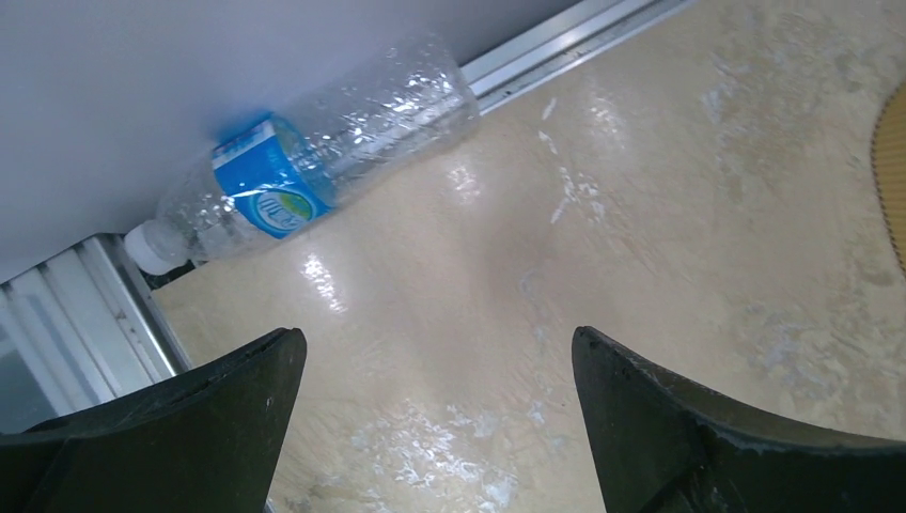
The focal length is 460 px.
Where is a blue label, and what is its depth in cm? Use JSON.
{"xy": [275, 200], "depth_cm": 24.9}
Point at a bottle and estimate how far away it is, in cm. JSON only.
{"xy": [315, 152], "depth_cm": 24.4}
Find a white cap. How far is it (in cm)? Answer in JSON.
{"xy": [152, 262], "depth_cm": 26.7}
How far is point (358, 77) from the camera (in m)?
0.242
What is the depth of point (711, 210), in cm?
28.7
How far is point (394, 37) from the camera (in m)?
0.232
